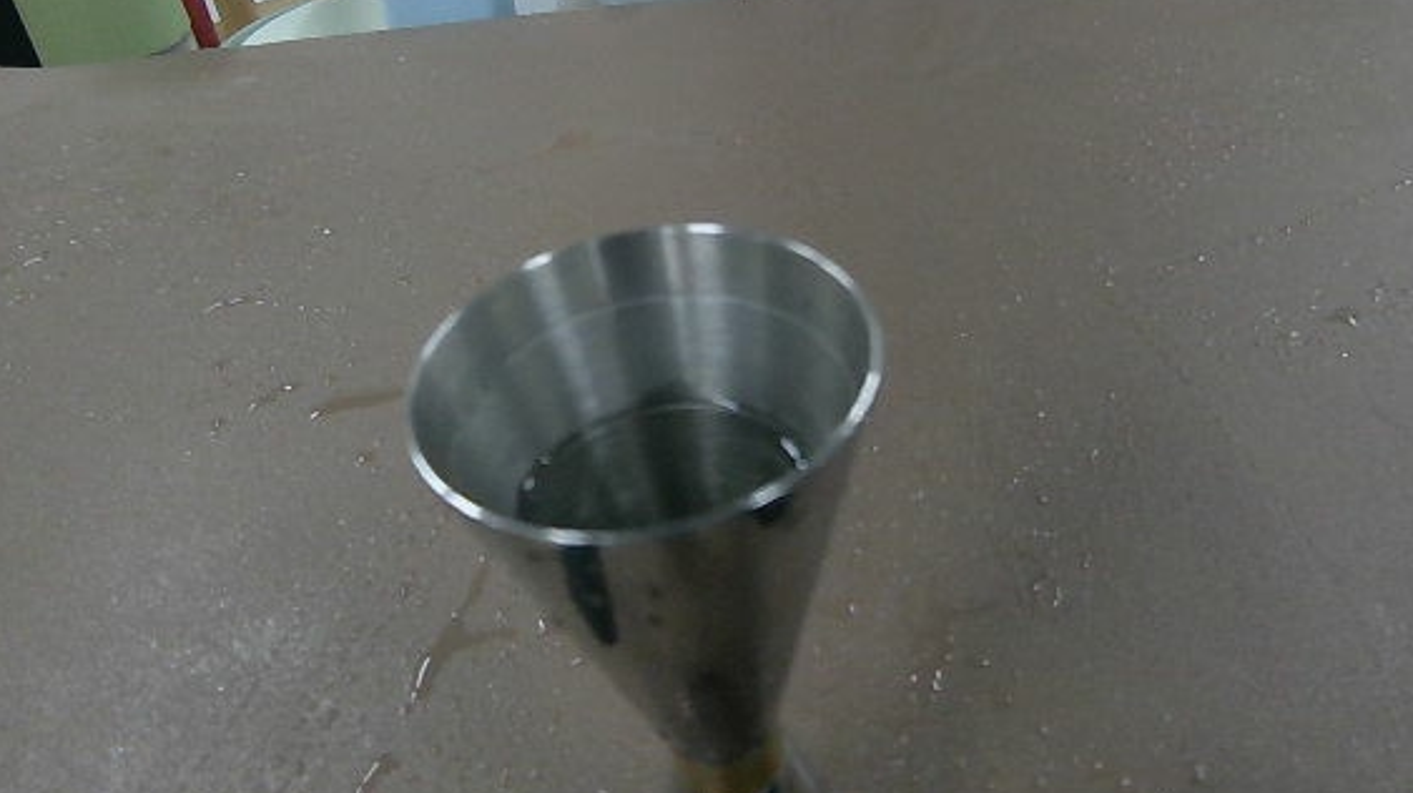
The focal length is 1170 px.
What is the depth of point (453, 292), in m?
0.33
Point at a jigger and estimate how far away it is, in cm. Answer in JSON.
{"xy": [643, 412], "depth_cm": 13.9}
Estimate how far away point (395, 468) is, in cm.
27.5
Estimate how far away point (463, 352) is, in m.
0.12
